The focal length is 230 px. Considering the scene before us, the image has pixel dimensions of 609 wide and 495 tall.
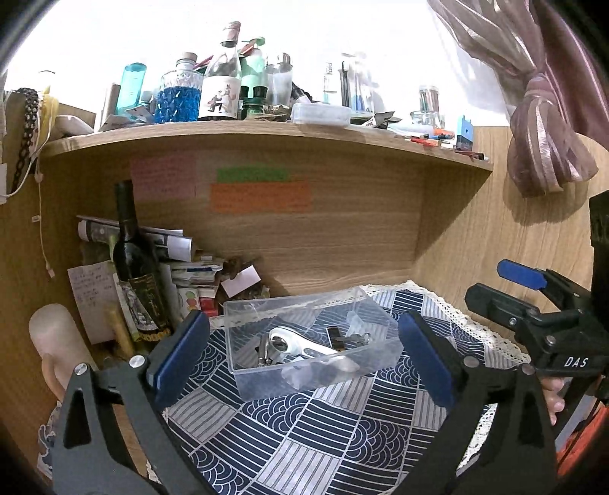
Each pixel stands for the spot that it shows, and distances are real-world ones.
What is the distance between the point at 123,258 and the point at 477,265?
2.095 feet

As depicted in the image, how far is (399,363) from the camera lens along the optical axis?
34.3 centimetres

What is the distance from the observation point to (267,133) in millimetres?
230

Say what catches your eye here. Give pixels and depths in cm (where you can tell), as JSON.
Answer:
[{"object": "dark wine bottle", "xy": [131, 259], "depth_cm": 25.6}, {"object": "curtain", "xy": [541, 114]}, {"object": "clear plastic box", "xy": [247, 366]}, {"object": "wooden shelf", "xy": [267, 130], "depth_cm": 22.8}]

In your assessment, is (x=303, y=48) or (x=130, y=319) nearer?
(x=130, y=319)

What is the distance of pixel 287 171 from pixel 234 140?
0.625 ft

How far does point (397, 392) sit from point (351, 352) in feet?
0.364

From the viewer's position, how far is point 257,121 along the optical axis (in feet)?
0.729

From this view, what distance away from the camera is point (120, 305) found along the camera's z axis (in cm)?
29.5

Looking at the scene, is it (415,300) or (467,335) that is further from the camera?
(415,300)

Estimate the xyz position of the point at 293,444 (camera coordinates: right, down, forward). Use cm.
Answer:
(-1.3, 23.7, 20.5)

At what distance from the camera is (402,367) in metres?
0.332

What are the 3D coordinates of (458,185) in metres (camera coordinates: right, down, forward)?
(0.352, -0.138, 0.437)

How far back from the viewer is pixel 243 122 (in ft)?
0.717

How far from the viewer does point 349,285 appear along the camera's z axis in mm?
591

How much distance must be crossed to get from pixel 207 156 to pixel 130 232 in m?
0.222

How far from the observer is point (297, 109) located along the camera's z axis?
21.5cm

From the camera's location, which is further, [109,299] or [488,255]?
[488,255]
